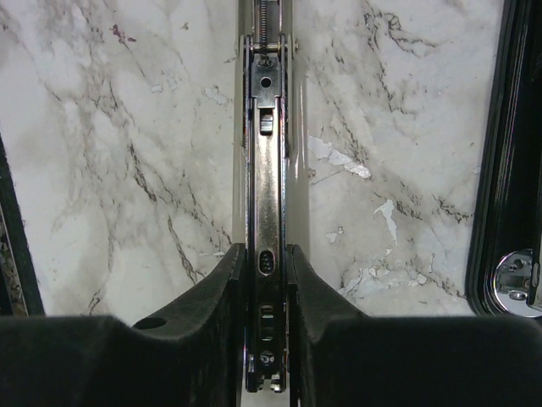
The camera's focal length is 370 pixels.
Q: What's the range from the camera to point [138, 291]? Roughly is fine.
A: 18 centimetres
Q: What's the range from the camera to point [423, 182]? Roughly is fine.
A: 16 centimetres
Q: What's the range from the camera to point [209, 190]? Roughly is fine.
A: 18 centimetres
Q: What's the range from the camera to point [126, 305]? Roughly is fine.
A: 18 centimetres
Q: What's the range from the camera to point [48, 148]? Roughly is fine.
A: 19 centimetres
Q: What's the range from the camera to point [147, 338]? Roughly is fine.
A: 4 centimetres
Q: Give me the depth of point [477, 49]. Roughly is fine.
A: 16 centimetres
